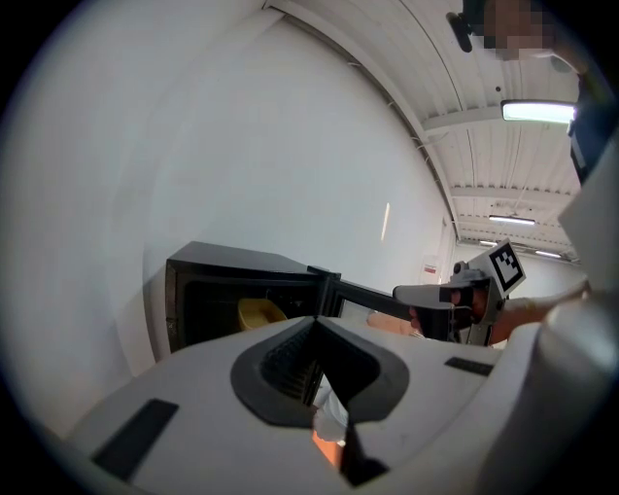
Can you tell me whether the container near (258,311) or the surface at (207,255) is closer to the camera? It's the surface at (207,255).
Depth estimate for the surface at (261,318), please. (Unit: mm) I'd estimate 413 millimetres.
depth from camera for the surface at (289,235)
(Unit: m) Maybe 0.712 metres.
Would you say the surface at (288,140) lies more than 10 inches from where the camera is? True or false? true
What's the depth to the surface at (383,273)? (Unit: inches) Its depth is about 49.9 inches.
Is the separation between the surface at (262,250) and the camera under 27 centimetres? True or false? false
